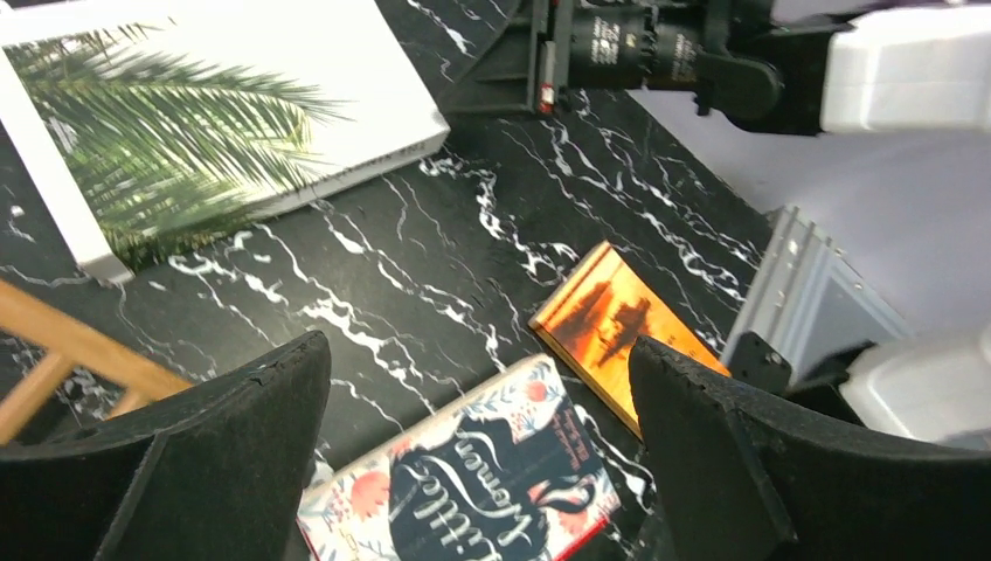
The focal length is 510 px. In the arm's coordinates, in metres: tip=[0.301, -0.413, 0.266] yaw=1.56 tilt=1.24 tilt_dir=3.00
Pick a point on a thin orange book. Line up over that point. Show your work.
Thin orange book: at (603, 309)
Going straight down, the gripper lands at: (355, 414)
Gap right in the picture ≈ 0.201 m
Gap up in the picture ≈ 0.096 m
Picture right, in the arm's axes = (cos(yaw), sin(yaw)) = (cos(1.56), sin(1.56)) = (0.011, 1.000)
Picture up, in the arm's axes = (-sin(yaw), cos(yaw)) = (-1.000, 0.011)
Move = gap right × picture right + gap up × picture up = 0.201 × (0.011, 1.000) + 0.096 × (-1.000, 0.011) = (-0.094, 0.202) m
New position = tip + move = (0.301, -0.413) + (-0.094, 0.202) = (0.207, -0.211) m
Distance to move = √((-0.094)² + 0.202²) = 0.223 m
Lined up before the move (within 0.02 m)? 0.223 ≥ 0.02, so no
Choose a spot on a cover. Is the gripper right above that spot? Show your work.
Cover: at (486, 485)
Going straight down, the gripper lands at: (355, 414)
Gap right in the picture ≈ 0.085 m
Gap up in the picture ≈ -0.047 m
Picture right, in the arm's axes = (cos(yaw), sin(yaw)) = (cos(1.56), sin(1.56)) = (0.011, 1.000)
Picture up, in the arm's axes = (-sin(yaw), cos(yaw)) = (-1.000, 0.011)
Move = gap right × picture right + gap up × picture up = 0.085 × (0.011, 1.000) + (-0.047) × (-1.000, 0.011) = (0.048, 0.084) m
New position = tip + move = (0.301, -0.413) + (0.048, 0.084) = (0.349, -0.329) m
Distance to move = √(0.048² + 0.084²) = 0.097 m
Lined up (within 0.02 m)? 0.097 ≥ 0.02, so no
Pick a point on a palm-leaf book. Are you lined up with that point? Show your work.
Palm-leaf book: at (198, 113)
Going straight down, the gripper lands at: (355, 414)
Gap right in the picture ≈ -0.131 m
Gap up in the picture ≈ 0.192 m
Picture right, in the arm's axes = (cos(yaw), sin(yaw)) = (cos(1.56), sin(1.56)) = (0.011, 1.000)
Picture up, in the arm's axes = (-sin(yaw), cos(yaw)) = (-1.000, 0.011)
Move = gap right × picture right + gap up × picture up = -0.131 × (0.011, 1.000) + 0.192 × (-1.000, 0.011) = (-0.193, -0.129) m
New position = tip + move = (0.301, -0.413) + (-0.193, -0.129) = (0.108, -0.542) m
Distance to move = √((-0.193)² + (-0.129)²) = 0.232 m
Lined up (within 0.02 m)? 0.232 ≥ 0.02, so no
